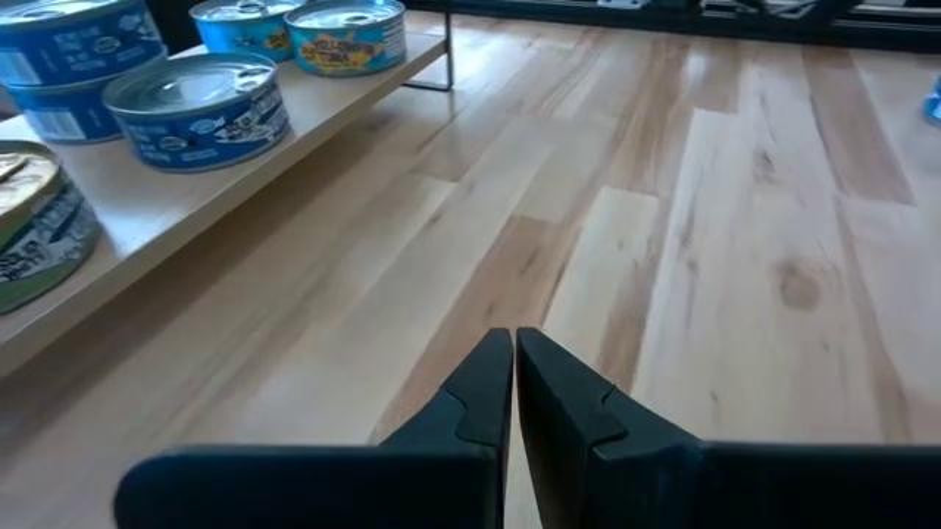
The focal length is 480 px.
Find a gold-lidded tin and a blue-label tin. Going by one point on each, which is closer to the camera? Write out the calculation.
Gold-lidded tin: at (47, 218), depth ~ 17.8 cm
Blue-label tin: at (347, 34), depth ~ 32.0 cm
Comparison: 17.8 < 32.0
Closer to the camera: gold-lidded tin
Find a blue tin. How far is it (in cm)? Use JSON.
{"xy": [74, 41], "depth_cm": 24.1}
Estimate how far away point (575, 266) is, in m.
0.249
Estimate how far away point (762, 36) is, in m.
0.508
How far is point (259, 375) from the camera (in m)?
0.204
